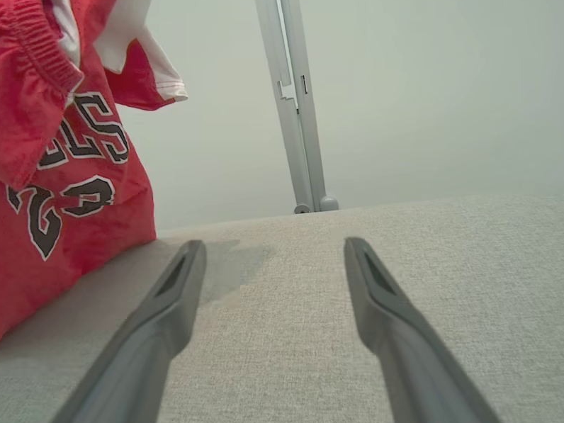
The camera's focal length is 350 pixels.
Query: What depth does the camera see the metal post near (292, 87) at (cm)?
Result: 70.3 cm.
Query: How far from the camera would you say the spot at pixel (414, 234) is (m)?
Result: 0.371 m.
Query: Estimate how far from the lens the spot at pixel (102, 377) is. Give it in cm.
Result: 6.1 cm.
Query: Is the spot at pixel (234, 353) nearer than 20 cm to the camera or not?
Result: No.
